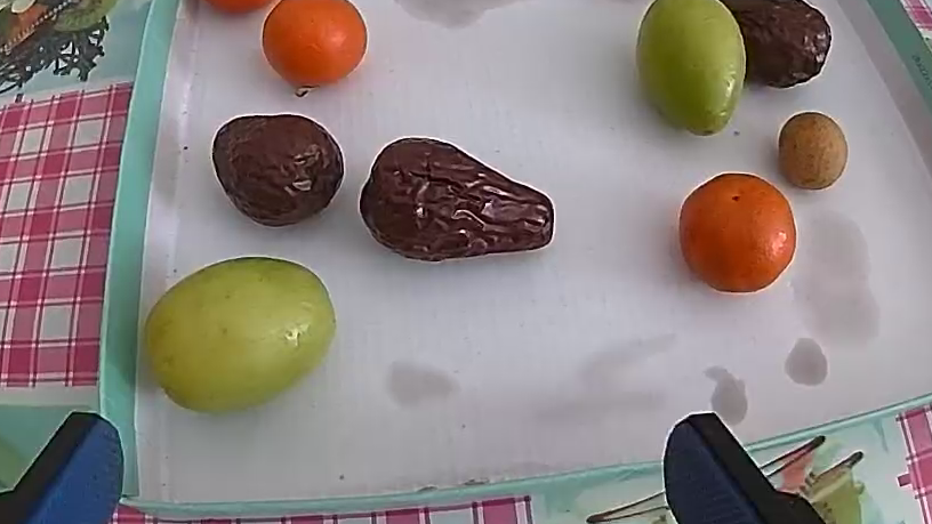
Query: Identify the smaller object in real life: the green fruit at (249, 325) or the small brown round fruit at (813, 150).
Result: the small brown round fruit
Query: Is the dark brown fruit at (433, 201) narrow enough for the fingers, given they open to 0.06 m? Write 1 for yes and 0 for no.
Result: 1
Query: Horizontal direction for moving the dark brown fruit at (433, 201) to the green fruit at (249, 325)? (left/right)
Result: left
